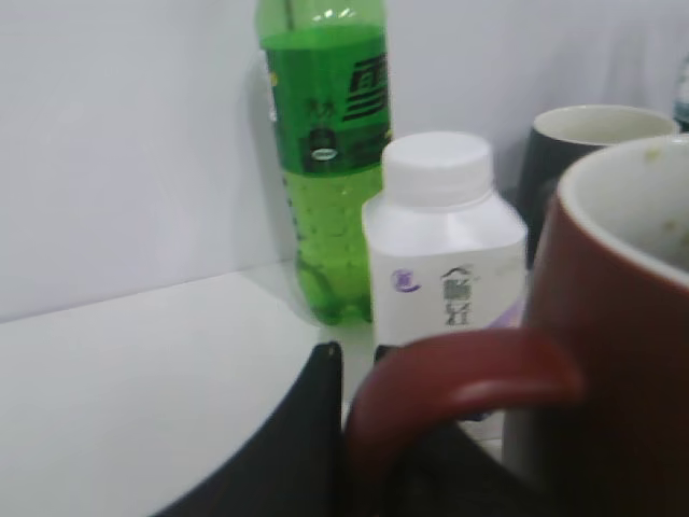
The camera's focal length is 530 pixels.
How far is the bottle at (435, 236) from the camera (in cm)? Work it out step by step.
Actual span ≈ 6.0 cm
Edges: (368, 244), (525, 227)
Span in pixels = √((525 − 368)² + (244 − 227)²) = 158 px
Distance = focal length × actual span ÷ span in pixels = 530 × 6.0 ÷ 158 = 20.1 cm
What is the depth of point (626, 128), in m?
0.331
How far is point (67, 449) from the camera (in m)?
0.237
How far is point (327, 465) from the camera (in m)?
0.073
